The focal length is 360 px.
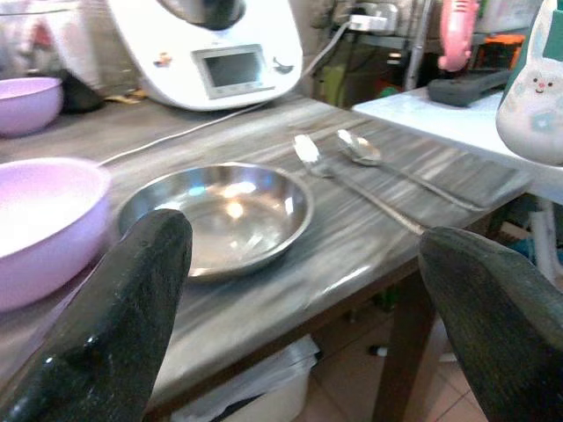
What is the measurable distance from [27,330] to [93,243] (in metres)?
0.07

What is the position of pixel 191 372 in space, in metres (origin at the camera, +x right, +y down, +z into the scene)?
(-0.056, 0.097, 0.214)

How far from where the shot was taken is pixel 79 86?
0.63 metres

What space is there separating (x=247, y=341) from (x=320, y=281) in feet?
0.23

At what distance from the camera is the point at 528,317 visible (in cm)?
6.1

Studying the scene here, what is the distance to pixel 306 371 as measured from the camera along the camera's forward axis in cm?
74.1

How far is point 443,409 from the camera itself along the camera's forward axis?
0.88 meters

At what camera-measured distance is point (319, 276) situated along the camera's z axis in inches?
10.75

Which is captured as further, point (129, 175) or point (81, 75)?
point (81, 75)

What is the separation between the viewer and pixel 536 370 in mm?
60

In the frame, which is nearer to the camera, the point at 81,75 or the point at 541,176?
the point at 541,176

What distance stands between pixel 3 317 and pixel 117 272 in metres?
0.24

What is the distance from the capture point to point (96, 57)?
68.2cm

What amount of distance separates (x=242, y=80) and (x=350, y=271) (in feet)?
1.44

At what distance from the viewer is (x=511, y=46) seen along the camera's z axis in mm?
730

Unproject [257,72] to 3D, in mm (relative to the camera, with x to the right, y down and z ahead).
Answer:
(-49, -241, 619)

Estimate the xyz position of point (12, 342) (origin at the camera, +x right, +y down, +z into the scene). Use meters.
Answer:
(-0.172, 0.083, 0.224)

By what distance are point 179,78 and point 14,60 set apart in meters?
0.31

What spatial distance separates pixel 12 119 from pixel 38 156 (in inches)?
4.84

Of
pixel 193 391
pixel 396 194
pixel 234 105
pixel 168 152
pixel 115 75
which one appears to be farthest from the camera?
pixel 115 75

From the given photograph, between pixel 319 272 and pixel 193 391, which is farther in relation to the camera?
pixel 319 272

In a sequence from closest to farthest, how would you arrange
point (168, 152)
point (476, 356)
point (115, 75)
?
point (476, 356) < point (168, 152) < point (115, 75)

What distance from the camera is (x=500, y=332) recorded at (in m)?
0.07
